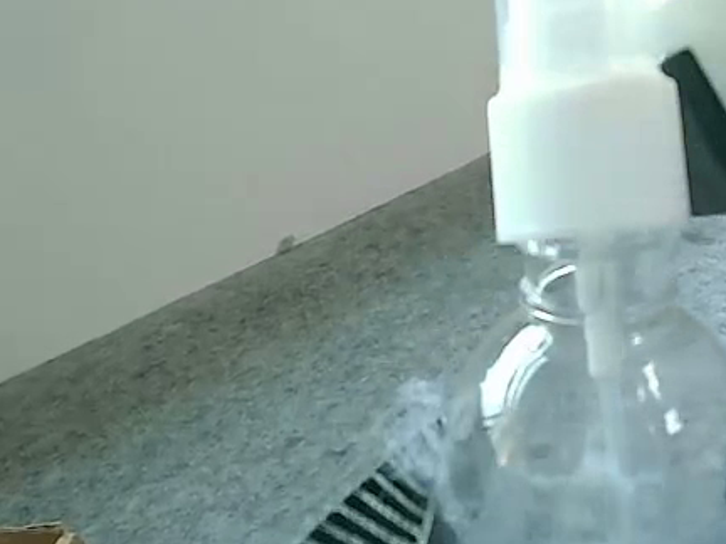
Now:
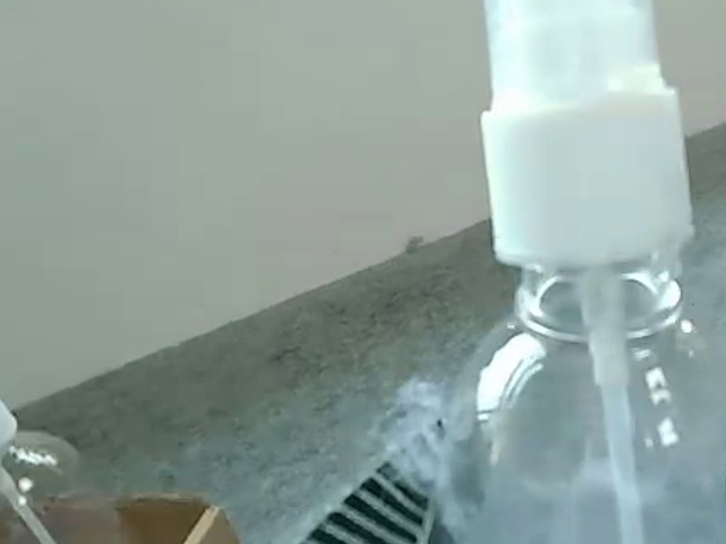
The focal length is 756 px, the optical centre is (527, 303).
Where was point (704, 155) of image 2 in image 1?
hidden
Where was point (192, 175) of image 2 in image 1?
[31, 187]
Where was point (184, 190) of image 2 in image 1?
[23, 204]
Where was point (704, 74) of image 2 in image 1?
hidden
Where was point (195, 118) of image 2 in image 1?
[29, 126]
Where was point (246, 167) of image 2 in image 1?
[91, 175]
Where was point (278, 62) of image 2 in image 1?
[117, 63]
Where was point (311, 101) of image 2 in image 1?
[158, 102]
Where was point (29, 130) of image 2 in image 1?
out of view
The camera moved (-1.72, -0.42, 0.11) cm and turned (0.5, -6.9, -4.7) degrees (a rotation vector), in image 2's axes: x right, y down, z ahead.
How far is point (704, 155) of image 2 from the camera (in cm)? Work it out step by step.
Match in image 1: hidden, so can't triangulate
Depth ≈ 56.9 cm
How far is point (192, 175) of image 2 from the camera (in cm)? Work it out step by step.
Match in image 1: (31, 187)
Lens distortion: small
Without the rotation = (31, 187) rotated by (-0.5, 6.9, 4.7) degrees = (163, 167)
Disparity in x = 163 - 192 = -29 px
Pixels from centre = 163 - 527 = -364 px
Depth = (focal length * move right - pixels from centre * move ahead) / disparity = (756 * (-1.72) - (-364) * 0.11) / (-29) = (-1300.32 - (-40.04)) / (-29) = -1260.28 / (-29) = 43.5 cm
